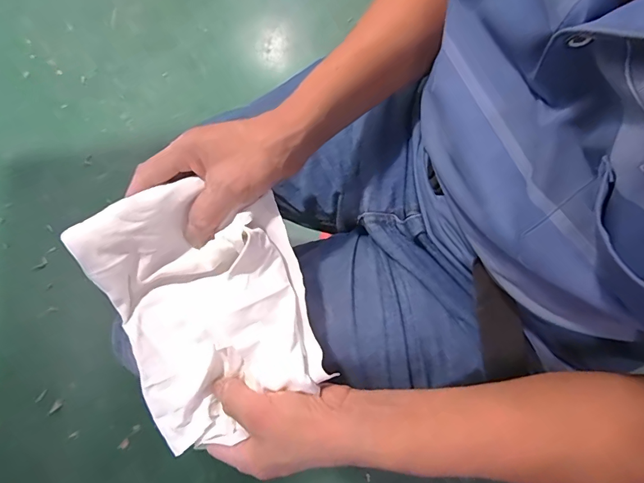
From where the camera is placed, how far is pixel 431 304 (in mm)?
348

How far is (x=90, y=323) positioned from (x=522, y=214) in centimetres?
98.1

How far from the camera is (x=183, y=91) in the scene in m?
1.195

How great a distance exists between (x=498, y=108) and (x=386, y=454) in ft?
0.755

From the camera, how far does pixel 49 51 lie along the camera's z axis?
118.5 centimetres

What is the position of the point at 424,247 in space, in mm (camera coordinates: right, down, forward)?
(88, 5, 358)

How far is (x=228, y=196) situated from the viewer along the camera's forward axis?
0.298 m

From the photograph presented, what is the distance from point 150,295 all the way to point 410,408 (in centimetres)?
21.9

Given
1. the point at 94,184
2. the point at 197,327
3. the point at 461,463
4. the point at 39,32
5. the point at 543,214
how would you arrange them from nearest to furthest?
the point at 543,214 → the point at 461,463 → the point at 197,327 → the point at 94,184 → the point at 39,32

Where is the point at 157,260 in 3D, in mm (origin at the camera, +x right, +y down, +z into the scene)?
(-129, 15, 328)

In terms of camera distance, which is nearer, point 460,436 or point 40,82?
point 460,436

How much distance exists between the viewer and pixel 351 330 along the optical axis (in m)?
0.345

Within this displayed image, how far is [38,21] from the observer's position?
119.7cm

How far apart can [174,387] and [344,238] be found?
0.204 m

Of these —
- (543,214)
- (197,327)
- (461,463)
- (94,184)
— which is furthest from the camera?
(94,184)

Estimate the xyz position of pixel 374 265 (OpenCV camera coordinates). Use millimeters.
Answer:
(47, 22, 369)

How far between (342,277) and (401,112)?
0.180 metres

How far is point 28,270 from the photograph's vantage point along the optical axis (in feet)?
3.179

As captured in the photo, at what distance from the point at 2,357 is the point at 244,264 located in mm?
877

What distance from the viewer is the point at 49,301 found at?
949mm

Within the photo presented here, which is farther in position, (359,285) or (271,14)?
(271,14)

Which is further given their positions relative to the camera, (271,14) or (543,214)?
(271,14)

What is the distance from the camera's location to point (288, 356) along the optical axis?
12.04 inches
